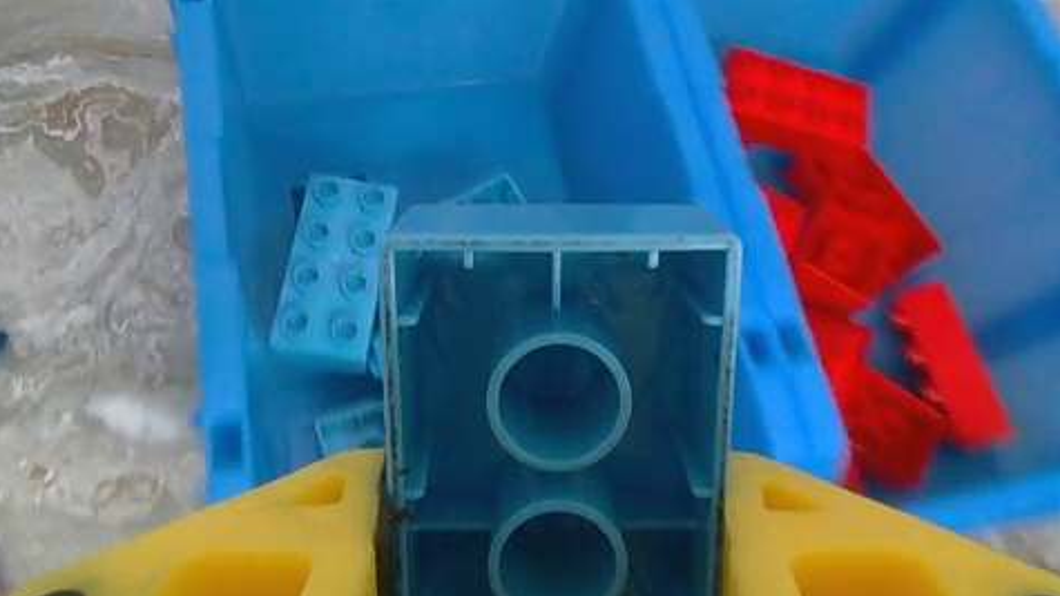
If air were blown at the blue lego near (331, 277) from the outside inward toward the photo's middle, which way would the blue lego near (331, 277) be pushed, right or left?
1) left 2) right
2

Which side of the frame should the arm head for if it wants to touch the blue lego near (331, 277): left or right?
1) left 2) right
1

